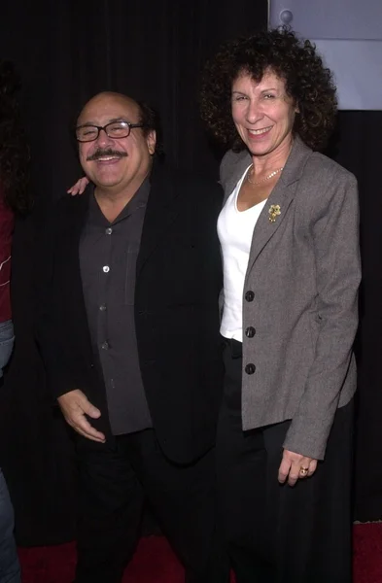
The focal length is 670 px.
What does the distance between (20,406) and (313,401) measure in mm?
1281

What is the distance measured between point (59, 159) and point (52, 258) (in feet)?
1.49

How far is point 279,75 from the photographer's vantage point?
1.74m

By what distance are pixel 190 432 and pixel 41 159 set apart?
1.08 meters

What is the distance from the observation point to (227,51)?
1865 millimetres

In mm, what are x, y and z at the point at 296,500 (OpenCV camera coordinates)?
(288, 570, 1809)

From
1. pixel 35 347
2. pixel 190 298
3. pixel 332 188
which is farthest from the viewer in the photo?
pixel 35 347

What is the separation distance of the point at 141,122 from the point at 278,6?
68 centimetres

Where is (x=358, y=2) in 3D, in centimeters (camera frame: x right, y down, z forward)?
(57, -99, 227)

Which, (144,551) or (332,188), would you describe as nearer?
(332,188)

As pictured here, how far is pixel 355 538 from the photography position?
2.71 m

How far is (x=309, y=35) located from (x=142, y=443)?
146cm

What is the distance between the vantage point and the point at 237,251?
1.78 meters

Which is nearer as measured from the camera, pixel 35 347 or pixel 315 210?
pixel 315 210

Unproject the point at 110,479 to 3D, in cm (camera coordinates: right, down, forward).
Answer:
(-26, 62, 218)

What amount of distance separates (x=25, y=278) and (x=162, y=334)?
2.35ft

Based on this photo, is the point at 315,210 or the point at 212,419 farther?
the point at 212,419

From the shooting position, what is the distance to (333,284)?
1.60 m

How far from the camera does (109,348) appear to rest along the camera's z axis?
6.45 ft

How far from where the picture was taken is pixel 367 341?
266cm

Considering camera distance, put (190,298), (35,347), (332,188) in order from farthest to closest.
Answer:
(35,347) > (190,298) > (332,188)

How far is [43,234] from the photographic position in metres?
2.07

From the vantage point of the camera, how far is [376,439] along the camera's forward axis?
2.75m
